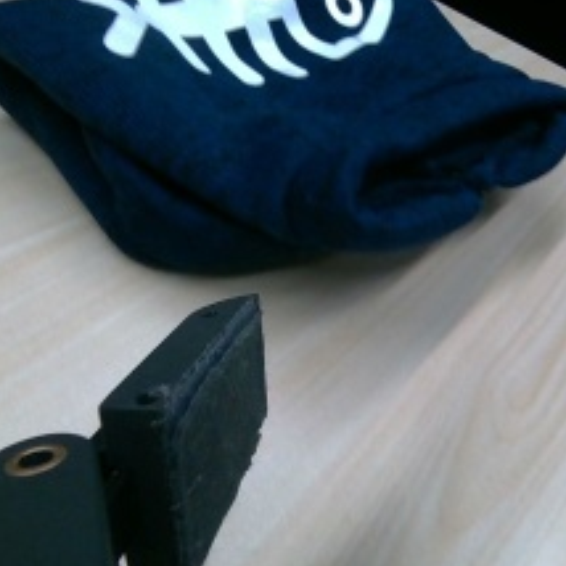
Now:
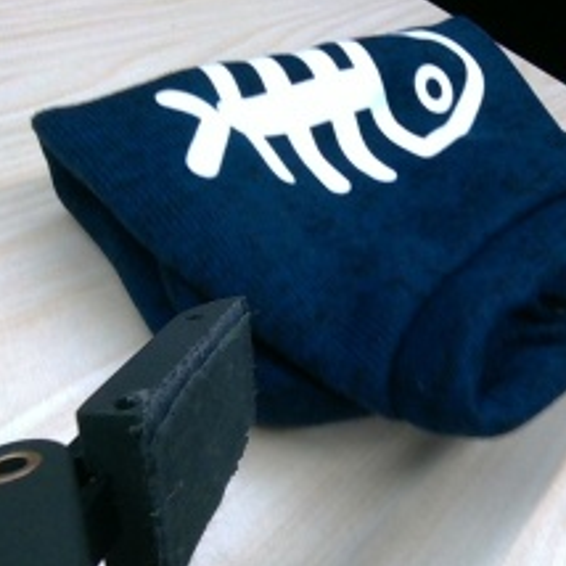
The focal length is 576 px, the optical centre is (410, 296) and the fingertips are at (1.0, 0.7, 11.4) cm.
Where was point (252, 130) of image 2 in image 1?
[169, 30]
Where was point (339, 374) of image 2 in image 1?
[243, 202]
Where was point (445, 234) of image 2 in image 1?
[347, 110]
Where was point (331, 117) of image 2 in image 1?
[246, 24]
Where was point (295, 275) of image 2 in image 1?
[203, 128]
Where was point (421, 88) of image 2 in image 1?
[332, 3]
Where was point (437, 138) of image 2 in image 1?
[346, 44]
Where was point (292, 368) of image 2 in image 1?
[202, 205]
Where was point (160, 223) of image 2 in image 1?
[79, 86]
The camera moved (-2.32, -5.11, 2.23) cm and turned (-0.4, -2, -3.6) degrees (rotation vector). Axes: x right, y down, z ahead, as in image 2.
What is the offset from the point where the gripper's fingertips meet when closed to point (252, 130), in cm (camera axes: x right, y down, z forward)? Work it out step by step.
Same point in image 1: (169, 30)
Lens distortion: small
Without the rotation = (169, 30) rotated by (0.4, 2, 3.6) degrees = (209, 15)
Parallax in y = 15 − 130 = -115 px
Pixels from centre = 15 − 296 = -281 px
Depth = (focal length × move down − pixels from centre × move ahead) ÷ parallax = (576 × (-5.11) − (-281) × 2.23) ÷ (-115) = (-2943.36 − (-626.63)) ÷ (-115) = -2316.73 ÷ (-115) = 20.1 cm
Right of the camera = (x − centre x) × depth ÷ focal length = (252 − 410) × 20.1 ÷ 576 = -5.5 cm
Down from the camera = (y − centre y) × depth ÷ focal length = (130 − 296) × 20.1 ÷ 576 = -5.8 cm
From the fingertips = (right, down, depth) − fingertips = (-5.5, -5.8, 20.1) − (1.0, 0.7, 11.4) = (-6.5, -6.5, 8.7) cm
Between the fingers? no
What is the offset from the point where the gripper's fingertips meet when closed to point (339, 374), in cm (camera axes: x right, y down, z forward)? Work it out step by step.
Same point in image 1: (243, 202)
Lens distortion: small
Without the rotation = (243, 202) rotated by (0.4, 2, 3.6) degrees = (271, 189)
Parallax in y = 189 − 374 = -185 px
Pixels from centre = 189 − 296 = -107 px
Depth = (focal length × move down − pixels from centre × move ahead) ÷ parallax = (576 × (-5.11) − (-107) × 2.23) ÷ (-185) = (-2943.36 − (-238.61)) ÷ (-185) = -2704.75 ÷ (-185) = 14.6 cm
Right of the camera = (x − centre x) × depth ÷ focal length = (339 − 410) × 14.6 ÷ 576 = -1.8 cm
Down from the camera = (y − centre y) × depth ÷ focal length = (374 − 296) × 14.6 ÷ 576 = 2.0 cm
From the fingertips = (right, down, depth) − fingertips = (-1.8, 2.0, 14.6) − (1.0, 0.7, 11.4) = (-2.8, 1.3, 3.2) cm
Between the fingers? no
